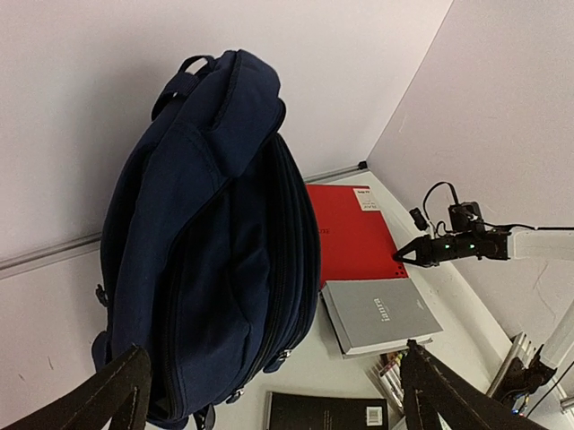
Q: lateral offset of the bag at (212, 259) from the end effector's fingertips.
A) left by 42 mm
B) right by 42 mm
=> A
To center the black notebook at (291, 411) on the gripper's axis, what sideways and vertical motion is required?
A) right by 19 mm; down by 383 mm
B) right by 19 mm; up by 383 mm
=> A
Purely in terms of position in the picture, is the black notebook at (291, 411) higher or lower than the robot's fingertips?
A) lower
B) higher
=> A
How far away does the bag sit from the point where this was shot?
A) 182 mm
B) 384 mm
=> A
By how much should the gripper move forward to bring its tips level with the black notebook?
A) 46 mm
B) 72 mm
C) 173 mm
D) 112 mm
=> C
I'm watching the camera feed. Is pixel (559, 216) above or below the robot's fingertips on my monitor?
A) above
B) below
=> A
